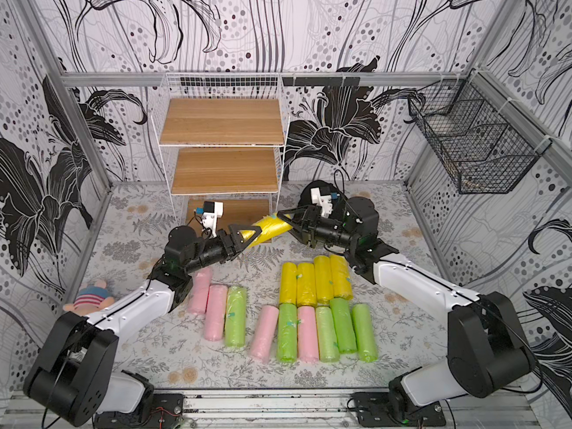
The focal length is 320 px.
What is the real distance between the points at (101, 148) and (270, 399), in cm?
96.6
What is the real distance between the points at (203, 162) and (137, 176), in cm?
42.6
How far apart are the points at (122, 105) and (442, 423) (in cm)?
121.0
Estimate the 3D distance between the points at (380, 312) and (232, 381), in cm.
45.2
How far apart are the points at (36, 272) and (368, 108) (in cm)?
110.6
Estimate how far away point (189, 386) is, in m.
0.792
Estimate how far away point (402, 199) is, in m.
1.193
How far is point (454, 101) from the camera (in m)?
0.979
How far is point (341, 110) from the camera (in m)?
1.051
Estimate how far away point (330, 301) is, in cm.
90.8
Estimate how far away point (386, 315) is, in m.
0.904
